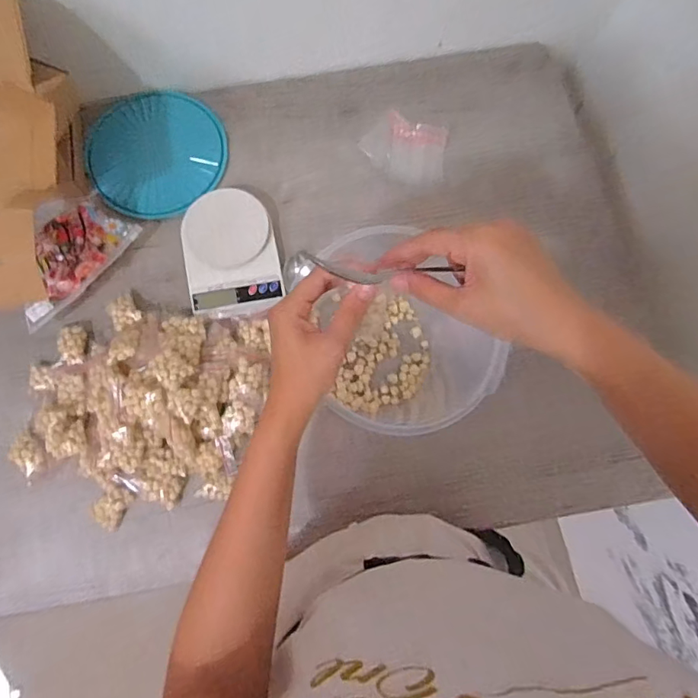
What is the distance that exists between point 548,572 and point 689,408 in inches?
10.24

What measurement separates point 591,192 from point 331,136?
0.40 meters

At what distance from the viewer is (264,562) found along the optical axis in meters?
0.38

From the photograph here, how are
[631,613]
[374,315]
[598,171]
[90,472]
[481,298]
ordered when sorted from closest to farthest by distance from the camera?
[481,298], [374,315], [90,472], [598,171], [631,613]

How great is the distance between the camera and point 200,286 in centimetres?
65.1

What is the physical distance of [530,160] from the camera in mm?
758

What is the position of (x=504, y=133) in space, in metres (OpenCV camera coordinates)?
(0.227, -0.328, 0.747)

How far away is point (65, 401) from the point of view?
0.59 m

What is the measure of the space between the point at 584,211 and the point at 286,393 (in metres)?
0.61

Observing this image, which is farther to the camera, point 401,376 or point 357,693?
point 401,376

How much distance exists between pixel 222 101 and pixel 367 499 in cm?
62.8

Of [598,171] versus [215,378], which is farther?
[598,171]

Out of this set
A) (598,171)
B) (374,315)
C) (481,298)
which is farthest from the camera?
(598,171)

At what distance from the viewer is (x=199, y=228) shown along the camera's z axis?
63.9cm

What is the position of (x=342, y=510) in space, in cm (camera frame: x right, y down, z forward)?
(-1.6, 20.1, 67.5)

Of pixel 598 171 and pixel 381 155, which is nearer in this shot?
pixel 381 155

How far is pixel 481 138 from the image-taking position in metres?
0.74

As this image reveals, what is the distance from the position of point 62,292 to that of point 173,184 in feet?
0.73

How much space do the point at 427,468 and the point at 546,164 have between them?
47.8cm

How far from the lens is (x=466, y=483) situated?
2.272 feet

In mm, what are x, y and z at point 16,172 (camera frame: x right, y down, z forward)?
(-357, -190, 456)

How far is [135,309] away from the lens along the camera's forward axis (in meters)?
0.62

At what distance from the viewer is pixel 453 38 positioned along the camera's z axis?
750mm
